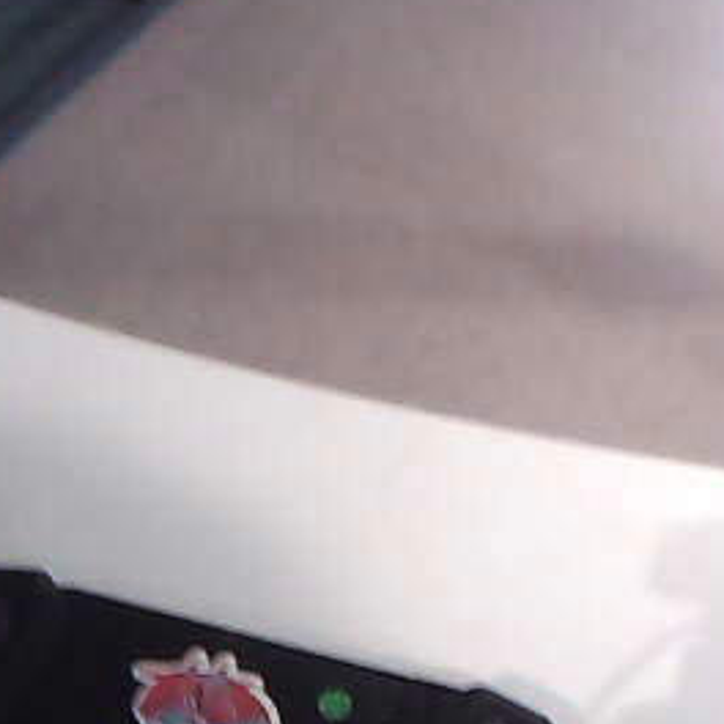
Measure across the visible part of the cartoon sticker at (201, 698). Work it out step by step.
Physical size ~ 4.4 cm
Endpoints: (137, 688), (275, 710)
Size in the image = sqrt((275 - 137)**2 + (710 - 688)**2) = 140 px
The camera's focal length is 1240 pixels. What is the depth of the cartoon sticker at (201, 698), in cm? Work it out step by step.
Distance from the camera = focal length * physical size / size in the image = 1240 * 4.4 / 140 = 39.0 cm
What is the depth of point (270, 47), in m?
2.233
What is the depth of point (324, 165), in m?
1.953
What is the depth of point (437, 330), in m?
1.659
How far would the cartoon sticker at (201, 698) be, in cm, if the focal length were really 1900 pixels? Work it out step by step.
Distance from the camera = focal length * physical size / size in the image = 1900 * 4.4 / 140 = 59.7 cm
